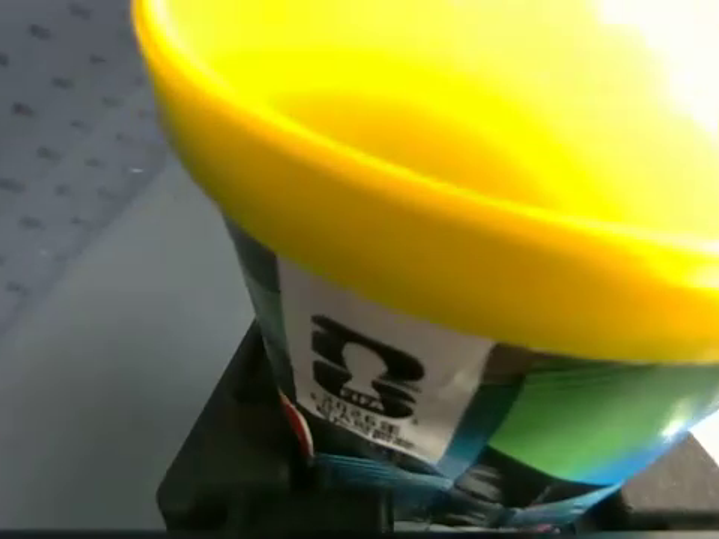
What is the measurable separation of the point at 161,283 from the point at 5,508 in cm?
12.3

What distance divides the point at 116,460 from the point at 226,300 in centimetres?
9.6

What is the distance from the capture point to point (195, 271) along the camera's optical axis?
290 mm

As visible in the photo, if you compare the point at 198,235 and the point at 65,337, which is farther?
the point at 198,235

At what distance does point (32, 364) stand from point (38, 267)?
0.051m

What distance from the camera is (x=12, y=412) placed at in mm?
232

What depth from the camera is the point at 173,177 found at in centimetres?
33.8

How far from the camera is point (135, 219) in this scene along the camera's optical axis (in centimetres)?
31.2

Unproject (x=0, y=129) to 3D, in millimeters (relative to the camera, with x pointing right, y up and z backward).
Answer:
(-159, 62, -224)

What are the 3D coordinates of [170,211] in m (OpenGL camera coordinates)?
(-0.121, 0.036, -0.318)

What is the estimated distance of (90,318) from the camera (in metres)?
0.266

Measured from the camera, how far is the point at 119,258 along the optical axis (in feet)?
0.958

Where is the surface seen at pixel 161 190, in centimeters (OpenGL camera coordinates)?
(-13.1, 5.2, -32.9)

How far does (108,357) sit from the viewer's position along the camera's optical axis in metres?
0.253

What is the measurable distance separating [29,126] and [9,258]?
64 mm

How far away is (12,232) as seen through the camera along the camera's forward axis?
244mm

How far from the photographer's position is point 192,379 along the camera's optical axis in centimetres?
24.9

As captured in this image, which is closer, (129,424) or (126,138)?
(129,424)

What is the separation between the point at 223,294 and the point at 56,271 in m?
0.090

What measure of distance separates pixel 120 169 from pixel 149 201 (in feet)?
0.086

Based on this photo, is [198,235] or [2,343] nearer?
[2,343]
